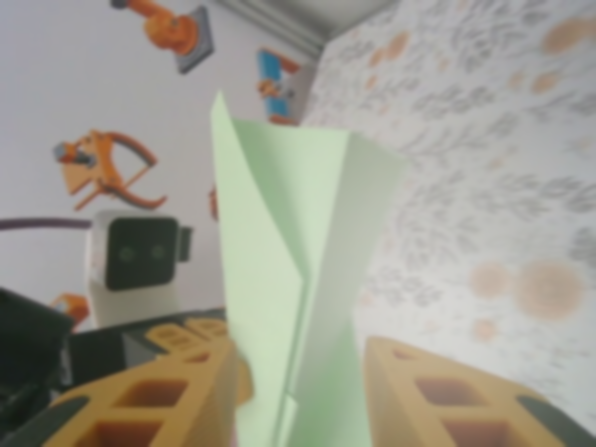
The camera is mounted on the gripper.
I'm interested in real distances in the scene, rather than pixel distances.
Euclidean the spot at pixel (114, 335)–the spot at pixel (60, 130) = 0.517 meters
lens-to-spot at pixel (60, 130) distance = 0.573 meters
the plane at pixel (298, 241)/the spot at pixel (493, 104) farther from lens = the spot at pixel (493, 104)
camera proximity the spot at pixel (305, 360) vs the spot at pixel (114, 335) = the spot at pixel (305, 360)
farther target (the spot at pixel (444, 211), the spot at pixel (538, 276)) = the spot at pixel (444, 211)
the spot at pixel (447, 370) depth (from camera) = 0.073 meters
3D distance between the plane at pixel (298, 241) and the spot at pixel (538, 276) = 0.204 meters
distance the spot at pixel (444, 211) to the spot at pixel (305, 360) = 0.247 meters
